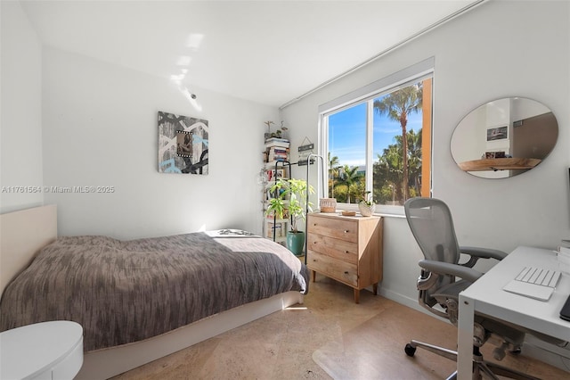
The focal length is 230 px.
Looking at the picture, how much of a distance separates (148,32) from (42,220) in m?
1.85

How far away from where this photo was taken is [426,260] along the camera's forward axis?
1.28 meters

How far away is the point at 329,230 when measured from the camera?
8.15 ft

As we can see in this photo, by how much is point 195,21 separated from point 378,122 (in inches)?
81.0

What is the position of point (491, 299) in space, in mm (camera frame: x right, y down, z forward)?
(686, 363, 753)

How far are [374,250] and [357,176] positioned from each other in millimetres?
922

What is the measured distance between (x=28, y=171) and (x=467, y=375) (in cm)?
309

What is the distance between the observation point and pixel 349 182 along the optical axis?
293 centimetres

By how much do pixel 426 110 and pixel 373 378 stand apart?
2249 millimetres

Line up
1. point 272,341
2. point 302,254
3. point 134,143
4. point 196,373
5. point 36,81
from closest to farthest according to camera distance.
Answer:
point 196,373
point 272,341
point 36,81
point 134,143
point 302,254

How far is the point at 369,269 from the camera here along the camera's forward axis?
2.29m

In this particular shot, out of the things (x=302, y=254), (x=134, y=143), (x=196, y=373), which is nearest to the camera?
(x=196, y=373)

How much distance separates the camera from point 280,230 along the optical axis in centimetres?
368

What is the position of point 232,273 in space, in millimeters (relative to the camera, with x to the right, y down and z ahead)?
(-411, 656, 1783)

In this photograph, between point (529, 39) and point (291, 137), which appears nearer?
point (529, 39)

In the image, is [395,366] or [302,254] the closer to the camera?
[395,366]

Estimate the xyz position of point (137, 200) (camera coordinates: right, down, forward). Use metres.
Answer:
(-1.80, 0.12, 2.76)

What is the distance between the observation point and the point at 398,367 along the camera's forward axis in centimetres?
146

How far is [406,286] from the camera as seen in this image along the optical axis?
7.27ft

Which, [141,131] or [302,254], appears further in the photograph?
[302,254]

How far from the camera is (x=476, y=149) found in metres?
1.76

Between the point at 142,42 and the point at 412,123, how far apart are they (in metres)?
2.79

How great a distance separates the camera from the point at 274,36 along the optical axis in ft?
6.85
